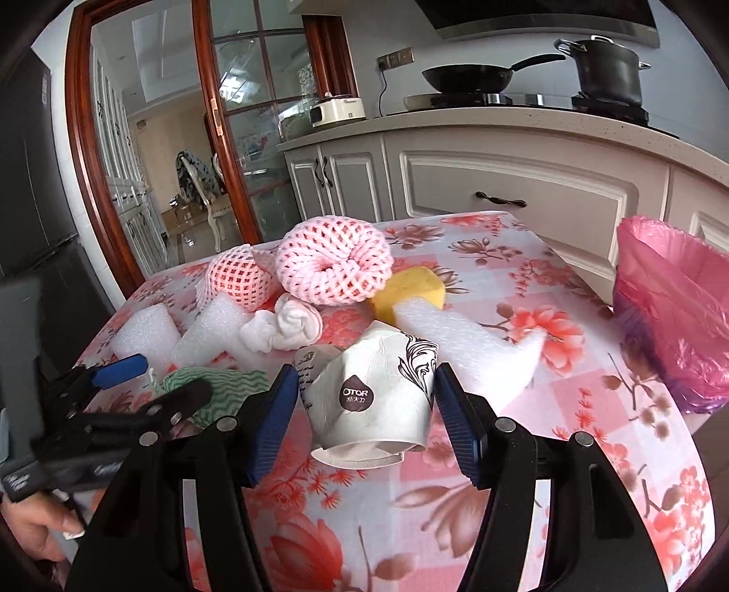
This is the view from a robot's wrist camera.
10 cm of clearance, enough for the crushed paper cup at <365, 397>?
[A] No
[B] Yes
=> [B]
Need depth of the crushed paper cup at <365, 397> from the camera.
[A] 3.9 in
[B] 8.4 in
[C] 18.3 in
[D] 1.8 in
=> [A]
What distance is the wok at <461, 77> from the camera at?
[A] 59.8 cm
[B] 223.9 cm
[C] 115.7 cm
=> [A]
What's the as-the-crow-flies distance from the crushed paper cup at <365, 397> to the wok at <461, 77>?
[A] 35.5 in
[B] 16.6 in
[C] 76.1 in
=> [A]
